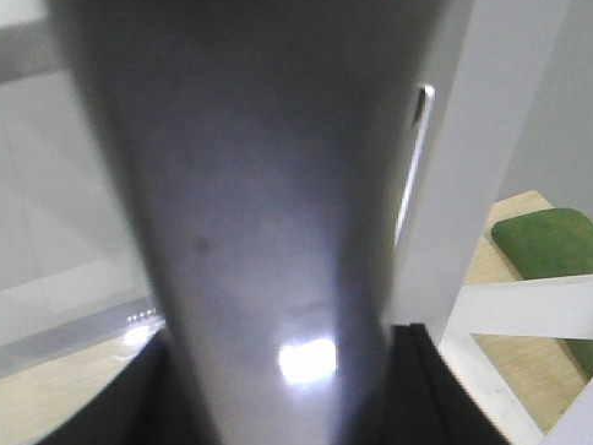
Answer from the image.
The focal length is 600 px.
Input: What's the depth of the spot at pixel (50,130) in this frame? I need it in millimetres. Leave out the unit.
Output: 202
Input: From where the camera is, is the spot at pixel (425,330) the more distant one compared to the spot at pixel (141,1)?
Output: yes
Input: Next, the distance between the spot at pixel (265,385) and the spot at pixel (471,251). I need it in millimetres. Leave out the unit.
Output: 176
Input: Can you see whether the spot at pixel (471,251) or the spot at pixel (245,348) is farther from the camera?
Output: spot at pixel (471,251)
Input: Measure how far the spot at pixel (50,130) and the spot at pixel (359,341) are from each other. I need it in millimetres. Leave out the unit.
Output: 158
